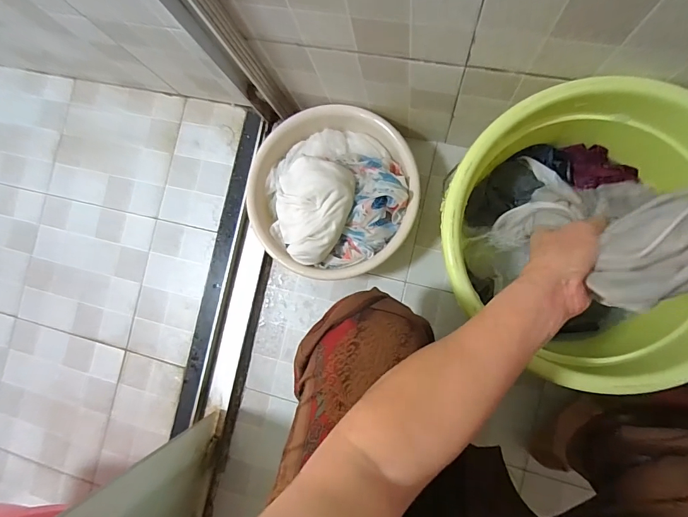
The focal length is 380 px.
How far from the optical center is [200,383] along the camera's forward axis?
79.2 cm

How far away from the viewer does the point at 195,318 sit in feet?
2.77

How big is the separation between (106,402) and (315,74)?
0.82 m

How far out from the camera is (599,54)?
1.404ft

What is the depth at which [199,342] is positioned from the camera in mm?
842

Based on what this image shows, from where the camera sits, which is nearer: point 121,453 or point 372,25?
point 372,25

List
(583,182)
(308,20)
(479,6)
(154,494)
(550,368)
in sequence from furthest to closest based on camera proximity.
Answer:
(154,494) > (583,182) > (308,20) > (550,368) > (479,6)

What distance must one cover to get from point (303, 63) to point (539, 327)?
20.17 inches

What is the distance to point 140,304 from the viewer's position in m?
0.86

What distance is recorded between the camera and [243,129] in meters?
0.85

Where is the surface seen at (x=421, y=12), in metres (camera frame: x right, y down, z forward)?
(0.087, -0.274, 0.428)

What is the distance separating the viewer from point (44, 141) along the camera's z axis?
3.005 feet

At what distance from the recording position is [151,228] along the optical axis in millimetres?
875

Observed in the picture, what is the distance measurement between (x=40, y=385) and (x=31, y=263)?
11.27 inches

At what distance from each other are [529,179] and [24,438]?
117.4 centimetres

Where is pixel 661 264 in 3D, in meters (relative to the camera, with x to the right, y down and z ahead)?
(0.240, 0.005, 0.289)

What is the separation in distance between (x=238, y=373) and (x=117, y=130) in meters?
0.66

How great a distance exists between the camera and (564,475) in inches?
27.81

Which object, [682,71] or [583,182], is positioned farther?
[583,182]

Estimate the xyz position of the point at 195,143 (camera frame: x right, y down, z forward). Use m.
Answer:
(-0.335, -0.261, 0.866)

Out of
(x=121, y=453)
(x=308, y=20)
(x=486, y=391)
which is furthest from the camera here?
(x=121, y=453)

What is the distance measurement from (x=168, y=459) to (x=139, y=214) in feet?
1.72
